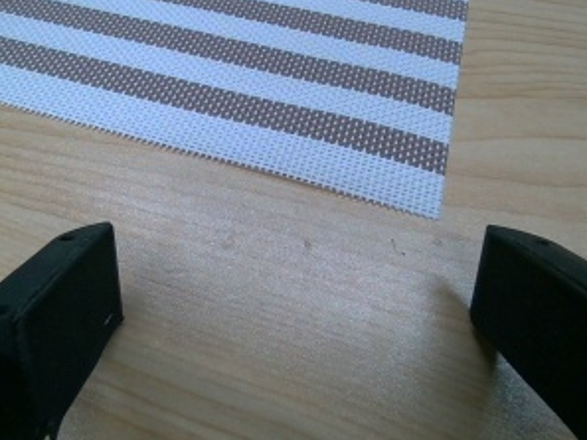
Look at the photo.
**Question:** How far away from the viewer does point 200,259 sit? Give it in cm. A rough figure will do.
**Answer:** Point 200,259 sits about 11 centimetres away.

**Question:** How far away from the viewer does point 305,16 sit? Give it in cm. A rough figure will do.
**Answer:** Point 305,16 sits about 15 centimetres away.

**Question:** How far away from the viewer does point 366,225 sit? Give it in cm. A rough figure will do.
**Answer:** Point 366,225 sits about 12 centimetres away.

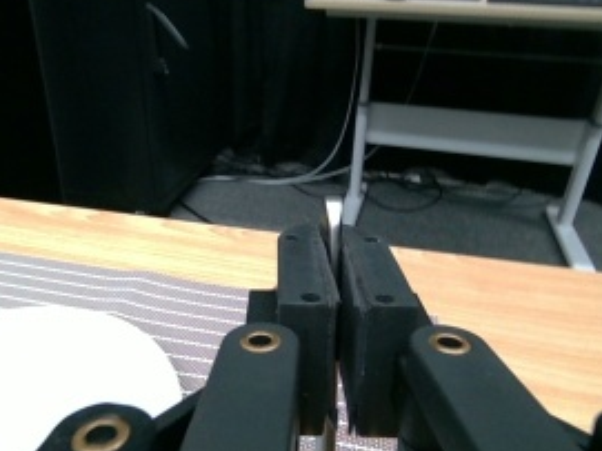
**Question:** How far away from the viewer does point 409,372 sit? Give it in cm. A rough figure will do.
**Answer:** Point 409,372 sits about 7 centimetres away.

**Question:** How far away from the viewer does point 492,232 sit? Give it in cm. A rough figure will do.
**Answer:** Point 492,232 sits about 167 centimetres away.

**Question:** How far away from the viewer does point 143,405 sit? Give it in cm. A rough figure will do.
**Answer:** Point 143,405 sits about 25 centimetres away.

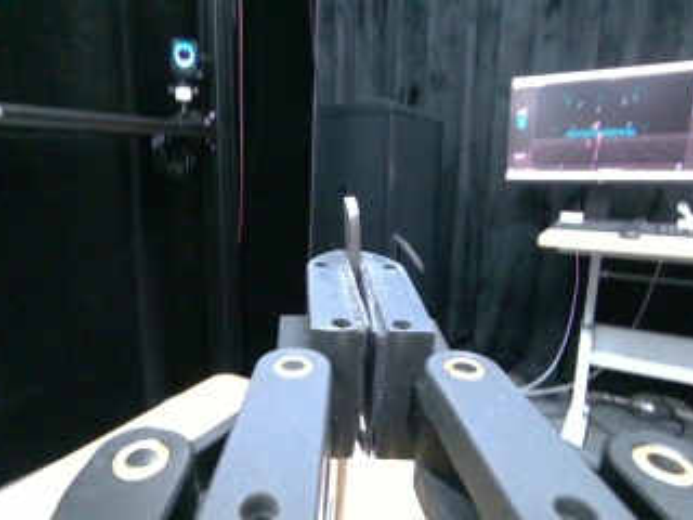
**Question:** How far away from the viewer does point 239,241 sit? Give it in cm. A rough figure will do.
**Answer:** Point 239,241 sits about 161 centimetres away.

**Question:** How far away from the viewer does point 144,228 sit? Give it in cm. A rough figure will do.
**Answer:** Point 144,228 sits about 139 centimetres away.

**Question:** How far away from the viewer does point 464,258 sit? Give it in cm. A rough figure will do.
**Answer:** Point 464,258 sits about 217 centimetres away.

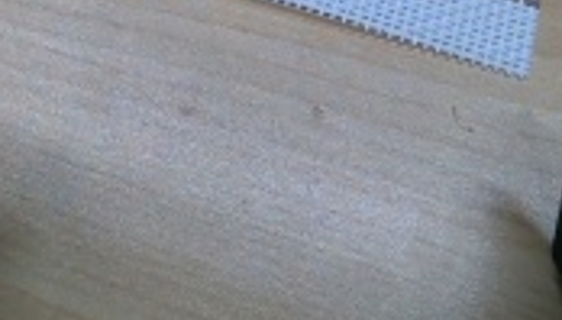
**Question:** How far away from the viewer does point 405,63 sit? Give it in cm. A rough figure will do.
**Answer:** Point 405,63 sits about 12 centimetres away.

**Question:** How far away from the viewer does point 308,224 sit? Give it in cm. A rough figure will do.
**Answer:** Point 308,224 sits about 11 centimetres away.

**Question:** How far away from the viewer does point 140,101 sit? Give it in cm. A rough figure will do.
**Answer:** Point 140,101 sits about 11 centimetres away.

